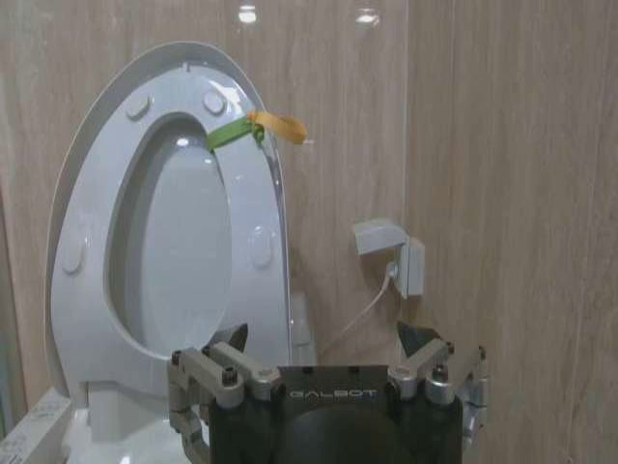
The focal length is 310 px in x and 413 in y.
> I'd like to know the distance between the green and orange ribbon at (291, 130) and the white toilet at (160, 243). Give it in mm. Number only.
285
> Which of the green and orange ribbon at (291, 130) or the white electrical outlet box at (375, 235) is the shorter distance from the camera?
green and orange ribbon
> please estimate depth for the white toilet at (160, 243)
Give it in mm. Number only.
564
